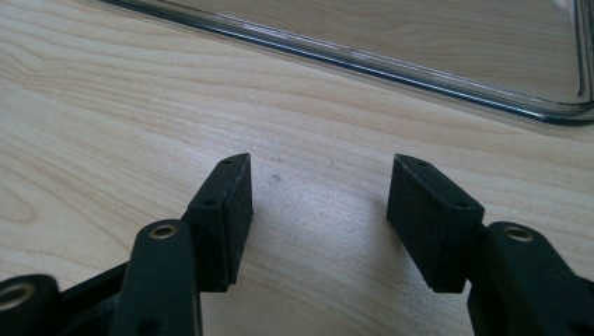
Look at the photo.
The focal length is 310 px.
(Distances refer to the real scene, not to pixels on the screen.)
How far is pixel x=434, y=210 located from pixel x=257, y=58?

Roughly 11.2 cm.

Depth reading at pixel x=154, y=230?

Roughly 6.5 cm.

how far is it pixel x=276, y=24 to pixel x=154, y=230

Roughly 13.0 cm.

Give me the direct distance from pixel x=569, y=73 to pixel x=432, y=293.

Roughly 12.6 cm.

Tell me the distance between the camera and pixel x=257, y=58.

Roughly 14.7 cm.

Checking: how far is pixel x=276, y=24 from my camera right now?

Roughly 15.8 cm.

